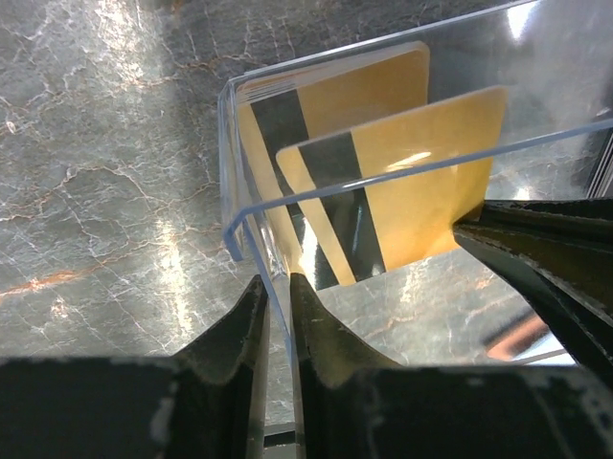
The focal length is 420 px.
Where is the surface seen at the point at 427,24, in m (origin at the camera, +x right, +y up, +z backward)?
(0.035, 0.059, -0.121)

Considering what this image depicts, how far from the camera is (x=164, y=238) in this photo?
155 millimetres

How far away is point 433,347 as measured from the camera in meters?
0.252

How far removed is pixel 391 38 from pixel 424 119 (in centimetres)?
3.2

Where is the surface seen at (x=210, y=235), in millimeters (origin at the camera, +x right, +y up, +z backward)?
(-37, -2, -158)

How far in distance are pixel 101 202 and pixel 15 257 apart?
0.139ft

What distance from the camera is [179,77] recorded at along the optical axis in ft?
0.382

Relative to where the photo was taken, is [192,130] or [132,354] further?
[132,354]

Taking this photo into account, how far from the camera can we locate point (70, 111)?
11.6cm

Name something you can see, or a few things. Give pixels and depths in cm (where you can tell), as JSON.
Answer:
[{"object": "desk", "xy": [17, 191], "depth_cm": 12.9}, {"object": "clear plastic box", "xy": [230, 163]}]

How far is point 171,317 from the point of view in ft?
0.613

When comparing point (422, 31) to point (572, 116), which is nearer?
point (422, 31)

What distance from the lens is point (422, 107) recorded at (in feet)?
0.342

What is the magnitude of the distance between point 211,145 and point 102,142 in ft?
0.109

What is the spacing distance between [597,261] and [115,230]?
144mm

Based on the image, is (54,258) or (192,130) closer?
(192,130)

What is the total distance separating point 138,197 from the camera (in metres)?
0.140

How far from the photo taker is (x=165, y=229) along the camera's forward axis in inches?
5.98
